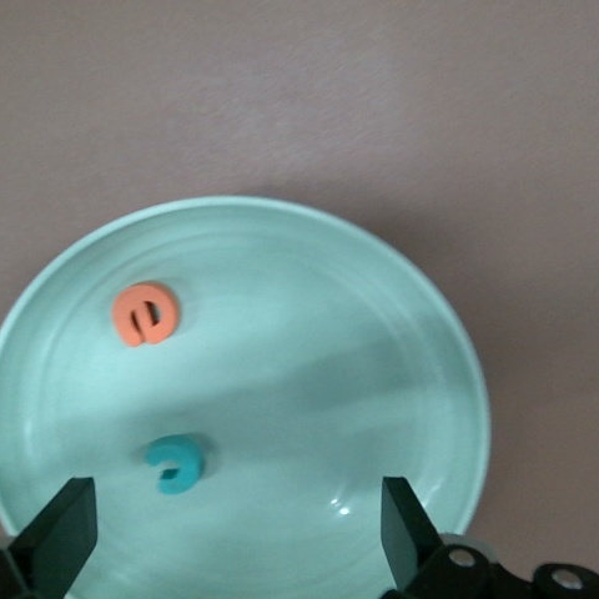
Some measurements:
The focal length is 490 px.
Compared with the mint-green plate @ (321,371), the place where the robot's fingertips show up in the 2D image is lower.
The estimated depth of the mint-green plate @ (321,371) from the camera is 20.0 centimeters.
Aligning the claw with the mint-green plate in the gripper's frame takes 3.1 centimeters to the right and 3.2 centimeters up.
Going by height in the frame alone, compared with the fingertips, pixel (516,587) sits lower.
